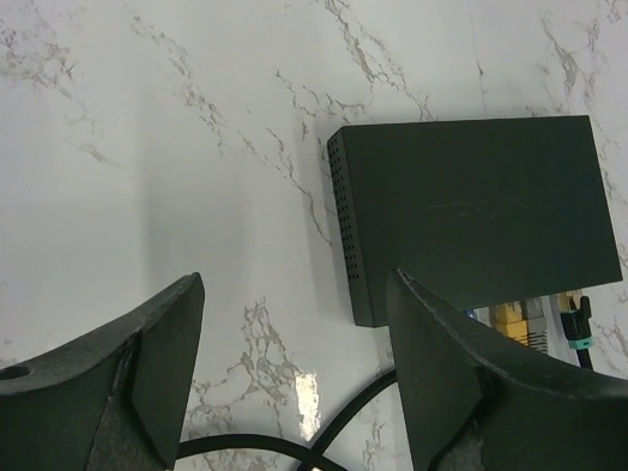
the yellow plug at column 513, row 319 z-depth: 0.26 m
the dark plug at column 579, row 326 z-depth: 0.27 m
the switch at column 465, row 207 to the dark plug at column 579, row 326 straight line: 0.10 m
distance the spot at column 345, row 134 to the yellow plug at column 513, row 319: 0.13 m
the spot at column 197, row 213 → the spot at column 23, row 156 length: 0.08 m
